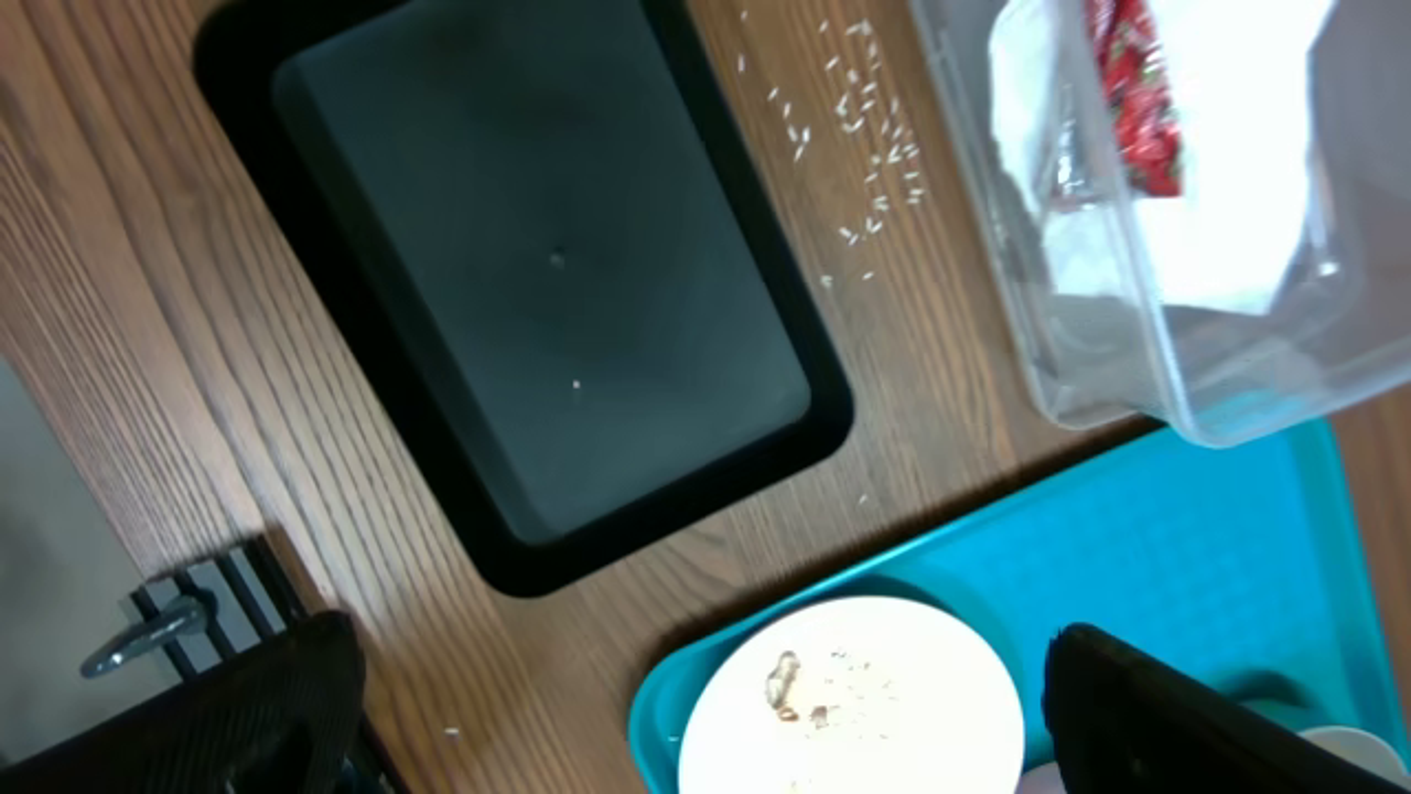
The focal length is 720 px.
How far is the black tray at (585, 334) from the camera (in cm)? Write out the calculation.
Actual size ≈ 20.3 cm
Edges: (339, 323), (735, 129)
Size in pixels = sqrt((735 - 339)^2 + (323 - 129)^2) = 441 px
Depth = focal length * actual size / size in pixels = 720 * 20.3 / 441 = 33.1 cm
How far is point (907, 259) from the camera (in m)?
0.358
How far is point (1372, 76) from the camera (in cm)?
34.6
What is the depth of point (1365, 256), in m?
0.372
